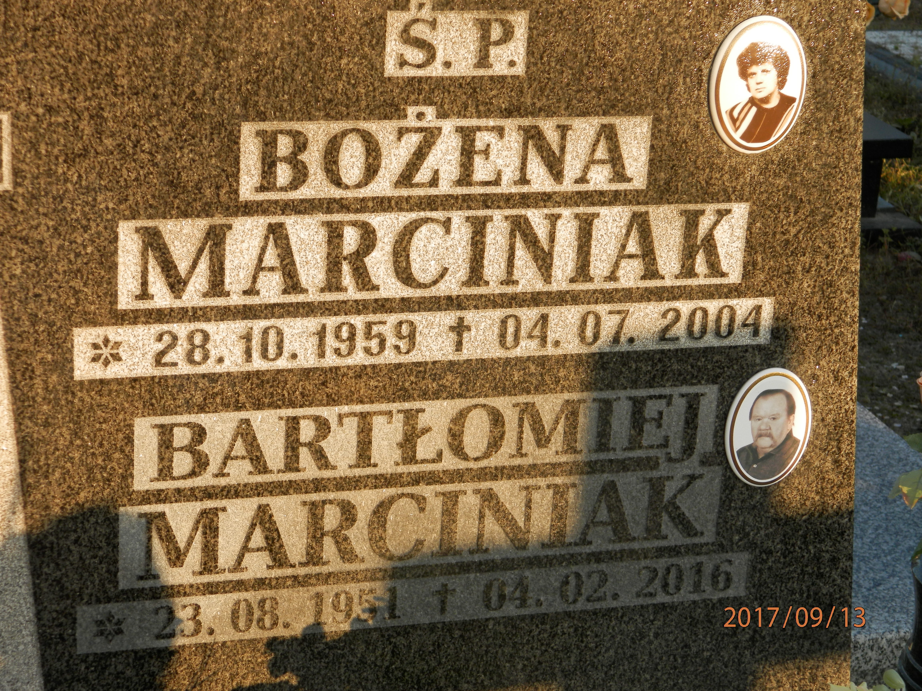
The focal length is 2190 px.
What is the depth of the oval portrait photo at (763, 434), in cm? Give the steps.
Edge pixels: (768, 368), (768, 485)
Real span ≈ 10.6 cm
Span in pixels = 485 - 368 = 117 px
Distance = focal length × real span / span in pixels = 2190 × 10.6 / 117 = 198.4 cm
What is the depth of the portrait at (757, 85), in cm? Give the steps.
Edge pixels: (759, 15), (759, 152)
Real span ≈ 11.6 cm
Span in pixels = 152 - 15 = 137 px
Distance = focal length × real span / span in pixels = 2190 × 11.6 / 137 = 185.4 cm
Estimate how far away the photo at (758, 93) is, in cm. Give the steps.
Edge pixels: (759, 15), (758, 152)
Real span ≈ 11.7 cm
Span in pixels = √((759 - 758)² + (152 - 15)²) = 137 px
Distance = focal length × real span / span in pixels = 2190 × 11.7 / 137 = 187.0 cm
